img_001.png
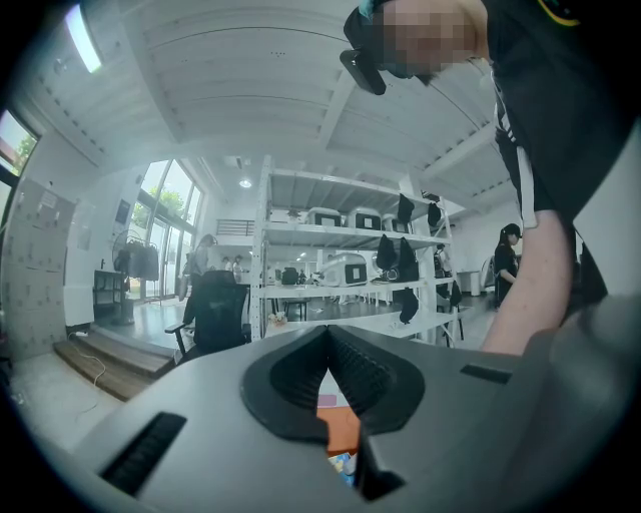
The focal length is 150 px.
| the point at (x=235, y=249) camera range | 2.88 m |
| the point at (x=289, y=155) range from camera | 0.96 m |
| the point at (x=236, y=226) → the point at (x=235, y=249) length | 0.58 m |
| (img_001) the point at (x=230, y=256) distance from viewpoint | 2.87 m |
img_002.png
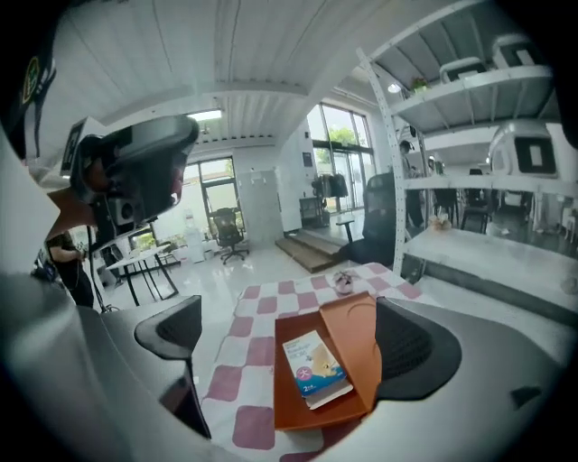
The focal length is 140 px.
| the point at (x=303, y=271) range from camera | 1.16 m |
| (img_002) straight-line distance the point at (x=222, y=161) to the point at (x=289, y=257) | 1.65 m |
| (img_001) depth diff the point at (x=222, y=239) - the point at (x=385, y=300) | 0.79 m |
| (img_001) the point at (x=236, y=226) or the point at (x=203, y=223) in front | The point at (x=203, y=223) |
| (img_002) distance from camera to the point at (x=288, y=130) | 1.49 m |
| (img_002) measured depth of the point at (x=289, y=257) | 1.45 m |
